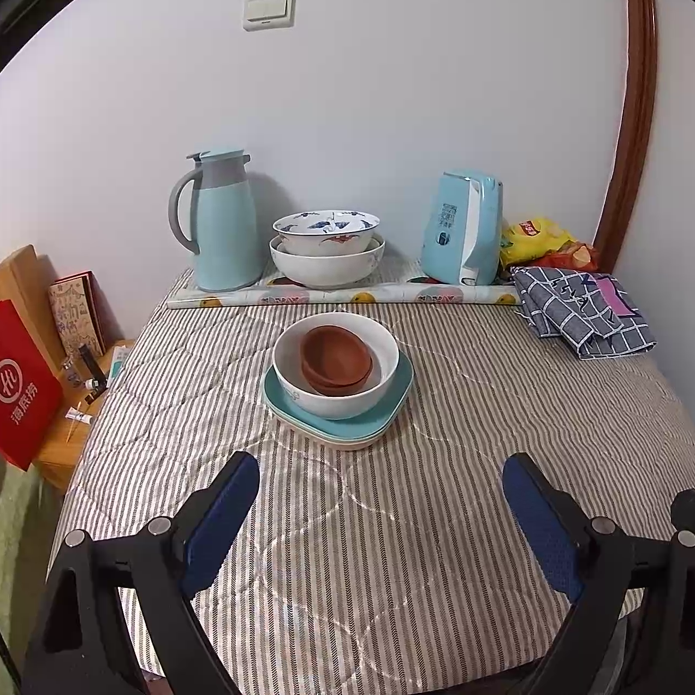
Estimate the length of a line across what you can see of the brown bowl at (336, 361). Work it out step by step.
True span ≈ 7.2 cm
Opposite edges: (301, 360), (372, 360)
Span in the image = 372 − 301 = 71 px
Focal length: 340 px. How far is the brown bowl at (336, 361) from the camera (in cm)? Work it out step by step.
Distance from the camera = focal length × true span / span in the image = 340 × 7.2 / 71 = 34.5 cm
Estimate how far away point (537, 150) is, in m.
0.56
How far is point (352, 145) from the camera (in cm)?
52.8
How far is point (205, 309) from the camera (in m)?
0.49
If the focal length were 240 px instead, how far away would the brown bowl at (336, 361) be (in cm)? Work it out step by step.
Distance from the camera = focal length × true span / span in the image = 240 × 7.2 / 71 = 24.3 cm
